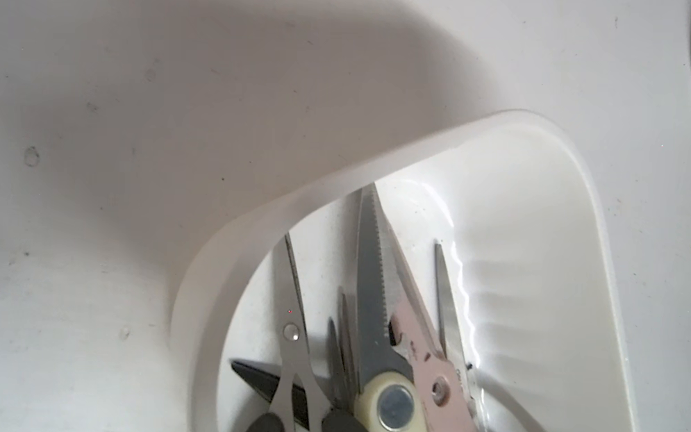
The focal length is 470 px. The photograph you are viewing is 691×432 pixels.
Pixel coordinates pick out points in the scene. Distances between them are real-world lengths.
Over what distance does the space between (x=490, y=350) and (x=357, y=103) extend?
5.23 inches

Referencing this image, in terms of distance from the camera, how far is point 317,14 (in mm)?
188

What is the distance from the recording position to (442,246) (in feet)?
0.765

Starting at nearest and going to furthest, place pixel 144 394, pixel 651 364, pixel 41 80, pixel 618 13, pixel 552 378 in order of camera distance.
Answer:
pixel 41 80 → pixel 144 394 → pixel 552 378 → pixel 618 13 → pixel 651 364

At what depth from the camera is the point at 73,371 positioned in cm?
14.0

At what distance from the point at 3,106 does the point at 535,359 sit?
0.226 m

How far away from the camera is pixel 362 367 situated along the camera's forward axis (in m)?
0.178

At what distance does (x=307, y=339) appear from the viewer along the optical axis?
0.628ft

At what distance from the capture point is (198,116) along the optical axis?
0.161 meters

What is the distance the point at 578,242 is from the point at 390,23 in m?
0.114

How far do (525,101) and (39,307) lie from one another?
246mm

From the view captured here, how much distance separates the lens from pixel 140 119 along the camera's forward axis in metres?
0.149

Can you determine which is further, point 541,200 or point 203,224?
point 541,200

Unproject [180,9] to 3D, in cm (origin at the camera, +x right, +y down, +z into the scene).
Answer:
(-5.8, -6.8, 15.6)

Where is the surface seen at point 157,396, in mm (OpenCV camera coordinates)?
(-66, 58, 156)

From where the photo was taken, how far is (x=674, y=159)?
36.6cm

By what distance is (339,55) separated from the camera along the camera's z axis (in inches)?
7.68

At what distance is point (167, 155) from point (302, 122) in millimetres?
56

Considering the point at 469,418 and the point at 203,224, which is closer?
the point at 203,224

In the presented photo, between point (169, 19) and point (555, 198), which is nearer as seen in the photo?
point (169, 19)

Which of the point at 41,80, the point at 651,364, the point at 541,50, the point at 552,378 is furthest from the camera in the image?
the point at 651,364

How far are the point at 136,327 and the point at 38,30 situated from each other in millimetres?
93

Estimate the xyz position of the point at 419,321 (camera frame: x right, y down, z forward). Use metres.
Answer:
(0.031, 0.043, 0.214)
